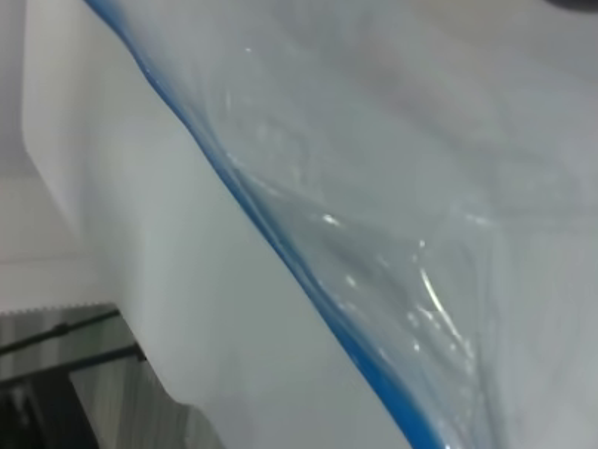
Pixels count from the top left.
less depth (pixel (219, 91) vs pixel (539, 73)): pixel (539, 73)
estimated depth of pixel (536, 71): 0.268 m
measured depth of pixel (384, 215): 0.334 m
